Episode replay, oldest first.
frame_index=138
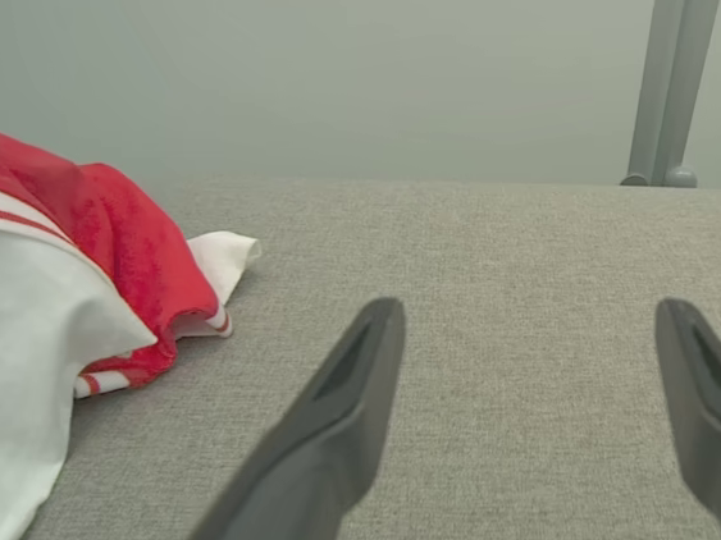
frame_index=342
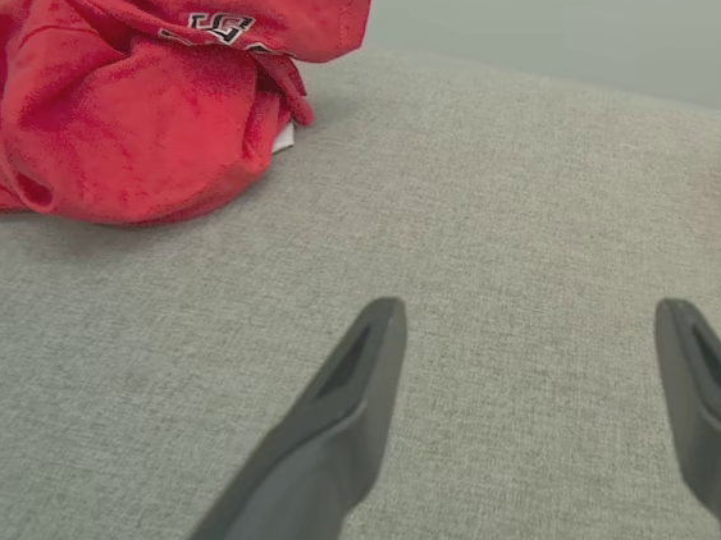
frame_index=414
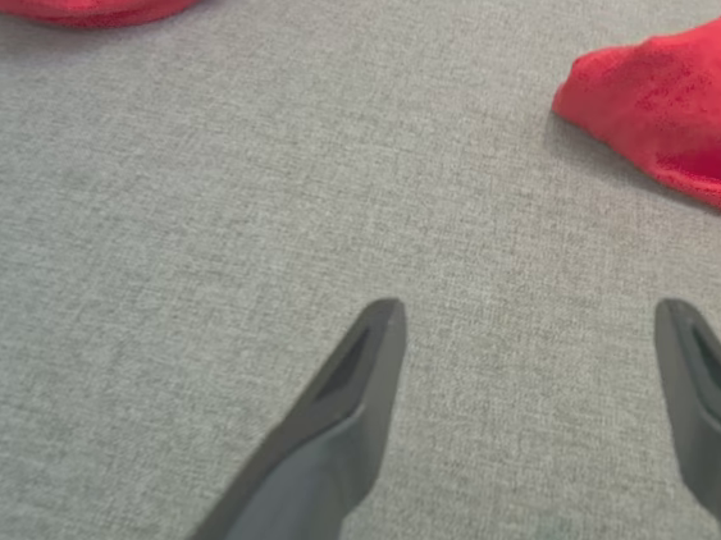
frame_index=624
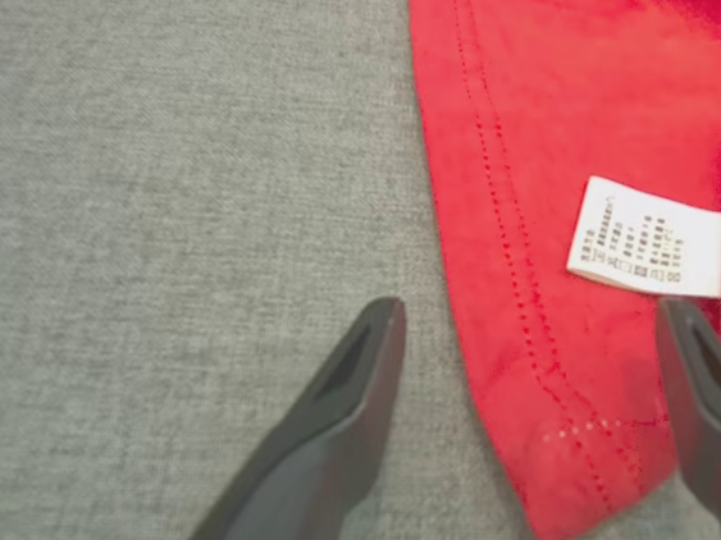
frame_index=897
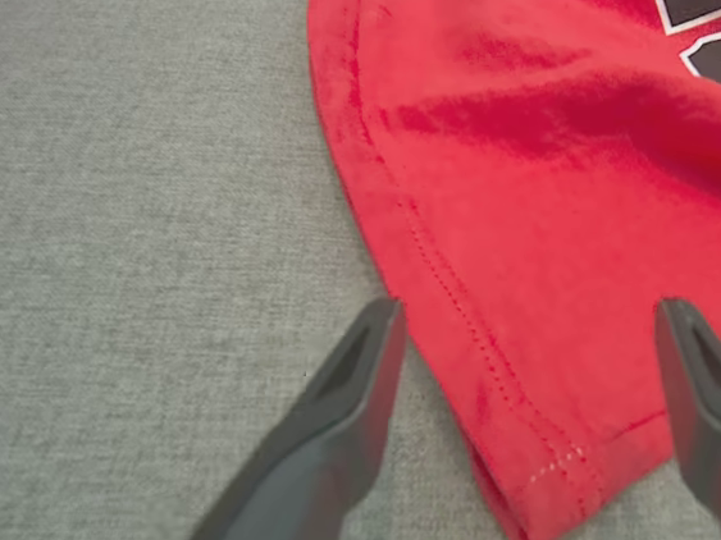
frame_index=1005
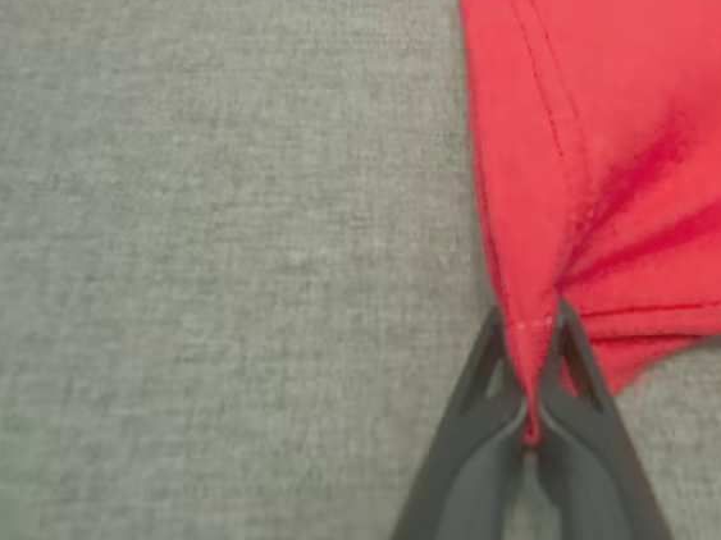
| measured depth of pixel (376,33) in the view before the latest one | 212 mm |
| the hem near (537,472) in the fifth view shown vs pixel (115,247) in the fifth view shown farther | Pixel (115,247) in the fifth view shown |
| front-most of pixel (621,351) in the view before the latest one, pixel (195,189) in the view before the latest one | Pixel (621,351) in the view before the latest one |
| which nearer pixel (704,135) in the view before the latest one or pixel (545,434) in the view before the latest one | Pixel (545,434) in the view before the latest one |
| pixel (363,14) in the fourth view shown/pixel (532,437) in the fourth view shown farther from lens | Pixel (363,14) in the fourth view shown |
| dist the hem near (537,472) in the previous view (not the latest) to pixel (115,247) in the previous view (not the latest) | 110 mm |
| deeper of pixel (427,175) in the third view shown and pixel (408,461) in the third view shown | Pixel (427,175) in the third view shown |
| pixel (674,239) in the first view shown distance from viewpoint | 320 mm |
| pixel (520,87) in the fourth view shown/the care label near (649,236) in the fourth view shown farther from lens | Pixel (520,87) in the fourth view shown |
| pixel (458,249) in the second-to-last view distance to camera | 152 mm |
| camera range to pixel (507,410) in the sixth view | 78 mm |
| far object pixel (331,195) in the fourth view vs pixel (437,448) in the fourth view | Pixel (331,195) in the fourth view |
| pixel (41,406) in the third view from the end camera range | 110 mm |
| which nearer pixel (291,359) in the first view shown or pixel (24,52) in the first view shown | Pixel (291,359) in the first view shown |
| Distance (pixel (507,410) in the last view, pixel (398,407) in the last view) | 25 mm |
